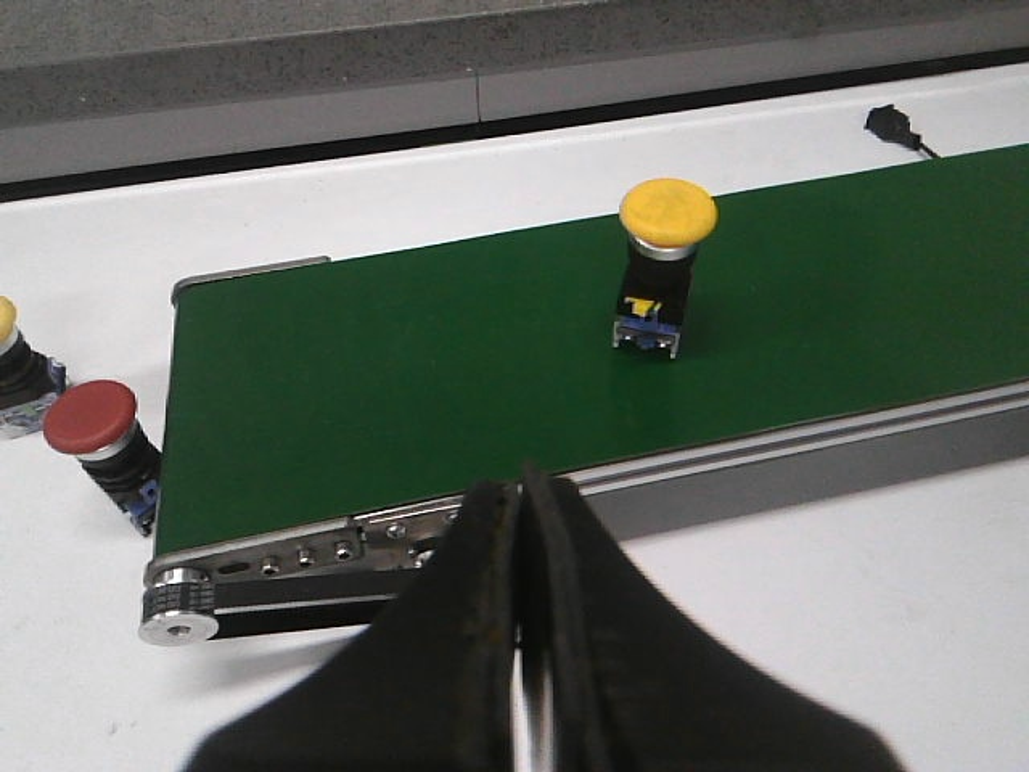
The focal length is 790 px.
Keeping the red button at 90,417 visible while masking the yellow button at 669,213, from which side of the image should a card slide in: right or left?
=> Right
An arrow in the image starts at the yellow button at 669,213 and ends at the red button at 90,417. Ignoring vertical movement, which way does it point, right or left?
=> Left
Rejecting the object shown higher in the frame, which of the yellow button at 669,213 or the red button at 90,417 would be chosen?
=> The red button
